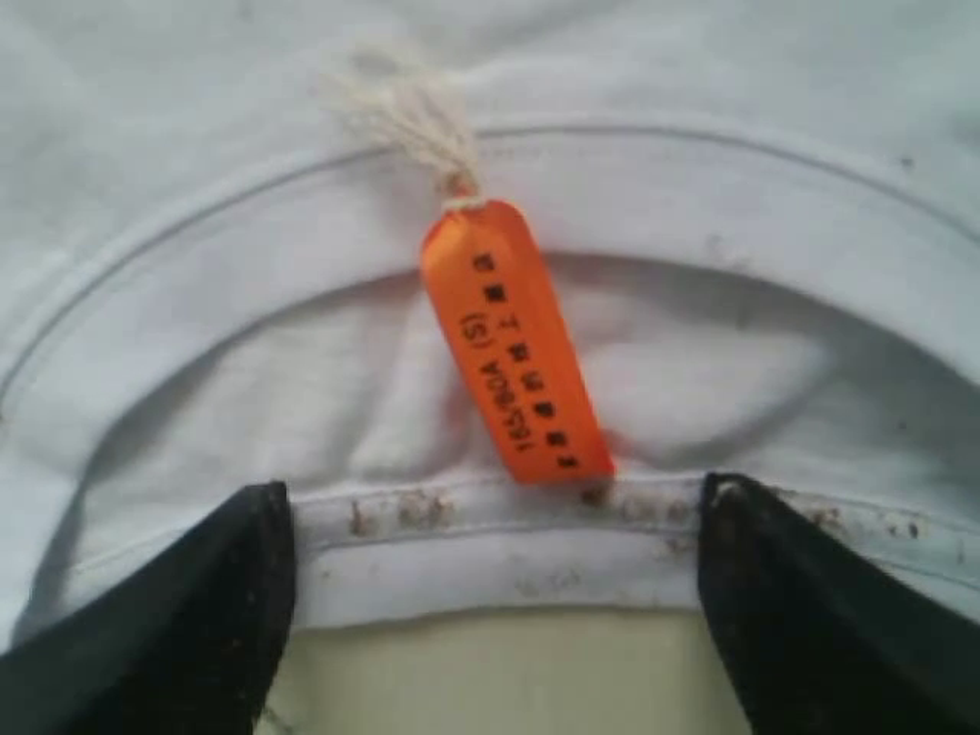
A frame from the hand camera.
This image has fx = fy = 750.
Question: offset fingertips→the tag @ (513, 345), gripper frame, all three axes
Give it in meters. A rough figure will do.
Answer: 0.00m right, 0.03m up and 0.00m forward.

Question: how much distance between gripper fingers and the collar @ (507, 545)
Give it in meters. A rough figure will do.
Answer: Approximately 0.01m.

